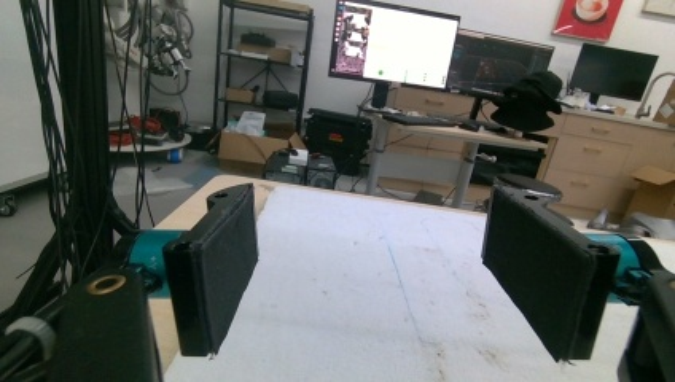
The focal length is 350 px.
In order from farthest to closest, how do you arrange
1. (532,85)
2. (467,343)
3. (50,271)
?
(532,85) > (50,271) > (467,343)

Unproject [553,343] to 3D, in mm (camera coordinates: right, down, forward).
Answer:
(49, 34, 78)

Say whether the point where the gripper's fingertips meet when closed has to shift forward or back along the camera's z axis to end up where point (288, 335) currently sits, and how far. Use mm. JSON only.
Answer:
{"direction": "forward", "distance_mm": 94}

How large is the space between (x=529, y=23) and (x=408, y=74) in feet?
6.223

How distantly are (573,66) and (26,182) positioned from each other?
4003 mm

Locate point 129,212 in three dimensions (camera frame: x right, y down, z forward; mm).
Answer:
(-1059, 109, 1749)

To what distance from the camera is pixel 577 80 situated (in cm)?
296.7

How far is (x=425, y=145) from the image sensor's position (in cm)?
272.3

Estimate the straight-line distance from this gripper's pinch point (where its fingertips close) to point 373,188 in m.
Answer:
1.891

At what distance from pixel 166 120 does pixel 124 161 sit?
0.592 meters

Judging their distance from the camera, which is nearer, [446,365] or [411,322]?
[446,365]

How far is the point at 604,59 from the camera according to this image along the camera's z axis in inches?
114.70

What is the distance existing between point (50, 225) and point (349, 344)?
6.282 ft

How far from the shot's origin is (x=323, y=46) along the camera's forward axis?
307.2 cm

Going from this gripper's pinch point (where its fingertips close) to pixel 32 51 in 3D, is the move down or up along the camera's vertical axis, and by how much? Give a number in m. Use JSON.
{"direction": "up", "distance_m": 0.323}

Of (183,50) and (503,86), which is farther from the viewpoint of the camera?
(183,50)

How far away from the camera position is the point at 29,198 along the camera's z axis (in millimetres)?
1796

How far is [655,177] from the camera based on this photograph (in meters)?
2.647

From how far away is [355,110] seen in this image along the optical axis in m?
3.249

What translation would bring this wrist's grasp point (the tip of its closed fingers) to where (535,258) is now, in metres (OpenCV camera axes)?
(0.038, 0.009, -0.031)

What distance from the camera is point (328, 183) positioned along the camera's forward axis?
71.21 inches

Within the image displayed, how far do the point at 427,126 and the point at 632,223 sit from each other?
2117mm

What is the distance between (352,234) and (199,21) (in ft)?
11.028

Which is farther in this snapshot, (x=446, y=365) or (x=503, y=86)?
(x=503, y=86)

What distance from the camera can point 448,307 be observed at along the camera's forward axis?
0.845 ft

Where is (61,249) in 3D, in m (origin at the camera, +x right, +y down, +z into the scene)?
(-0.807, 0.169, 0.999)

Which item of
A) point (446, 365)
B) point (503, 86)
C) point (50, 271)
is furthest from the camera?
point (503, 86)
